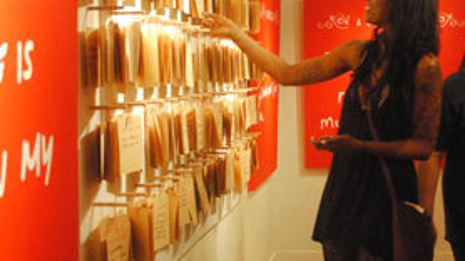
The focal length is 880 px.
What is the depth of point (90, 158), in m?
2.097
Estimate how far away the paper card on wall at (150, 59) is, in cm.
239.1
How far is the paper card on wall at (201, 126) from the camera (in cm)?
315.2
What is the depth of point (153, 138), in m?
2.494
